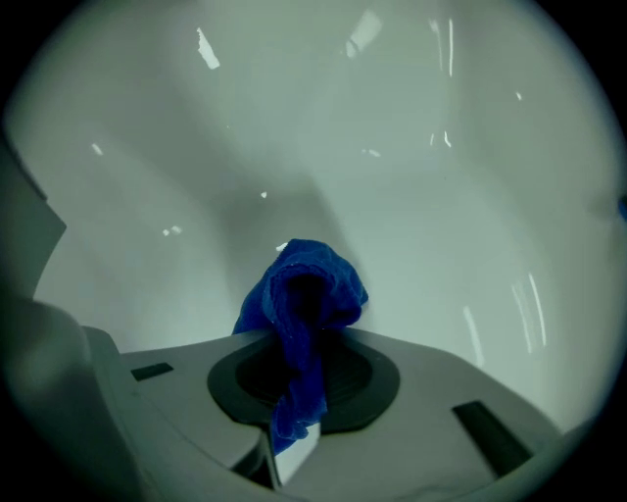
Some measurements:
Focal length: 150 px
estimated depth of the point at column 319, row 361 - 8.9 centimeters.
